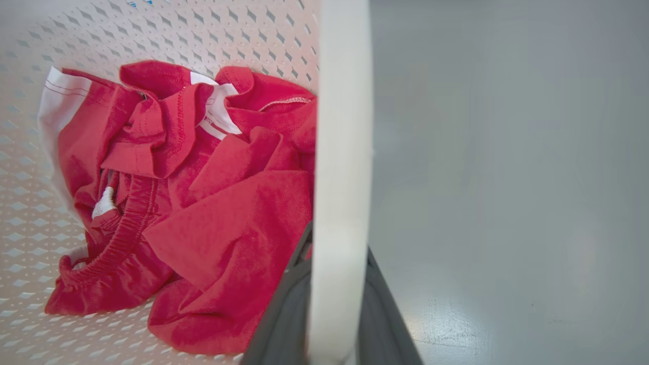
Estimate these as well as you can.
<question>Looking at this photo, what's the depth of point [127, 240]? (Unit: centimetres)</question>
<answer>18.5 centimetres</answer>
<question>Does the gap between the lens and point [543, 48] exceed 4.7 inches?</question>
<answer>yes</answer>
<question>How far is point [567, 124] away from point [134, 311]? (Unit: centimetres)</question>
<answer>32.7 centimetres</answer>
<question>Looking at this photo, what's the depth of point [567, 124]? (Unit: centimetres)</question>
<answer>15.1 centimetres</answer>
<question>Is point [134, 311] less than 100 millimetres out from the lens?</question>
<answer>no</answer>
